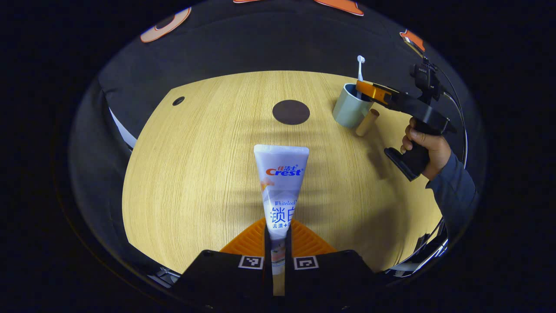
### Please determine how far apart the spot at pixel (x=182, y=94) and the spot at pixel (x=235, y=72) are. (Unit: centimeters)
26.9

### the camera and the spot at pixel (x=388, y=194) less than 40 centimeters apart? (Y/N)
Y

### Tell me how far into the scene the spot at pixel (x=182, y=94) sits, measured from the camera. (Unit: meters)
0.451

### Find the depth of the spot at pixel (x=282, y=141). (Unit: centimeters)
31.6

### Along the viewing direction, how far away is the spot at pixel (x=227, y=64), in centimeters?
44.7

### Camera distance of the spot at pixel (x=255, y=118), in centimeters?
35.1

